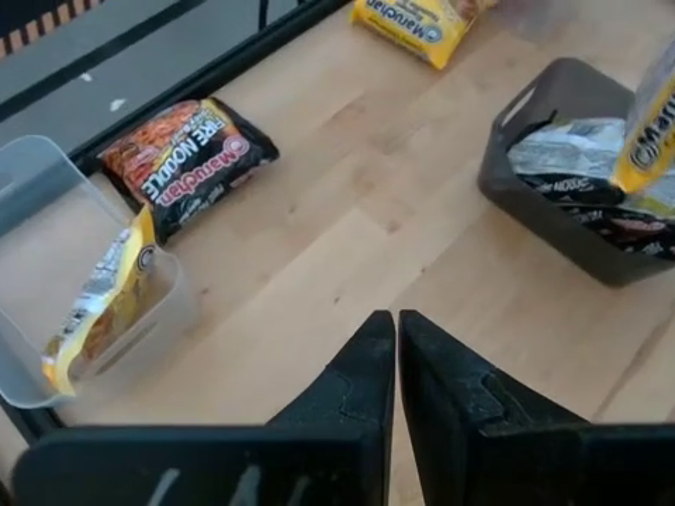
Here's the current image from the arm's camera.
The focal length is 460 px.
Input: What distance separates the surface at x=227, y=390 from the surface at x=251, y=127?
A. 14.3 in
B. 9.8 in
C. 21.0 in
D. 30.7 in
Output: B
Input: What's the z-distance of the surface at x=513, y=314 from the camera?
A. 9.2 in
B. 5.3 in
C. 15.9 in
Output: C
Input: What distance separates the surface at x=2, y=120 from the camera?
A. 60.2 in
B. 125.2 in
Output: A
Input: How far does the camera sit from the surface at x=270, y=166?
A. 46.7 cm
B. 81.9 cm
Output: A
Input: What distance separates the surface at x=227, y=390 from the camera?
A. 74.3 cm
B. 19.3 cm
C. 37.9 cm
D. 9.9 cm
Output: C
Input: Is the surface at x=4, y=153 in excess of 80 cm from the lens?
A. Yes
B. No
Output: B
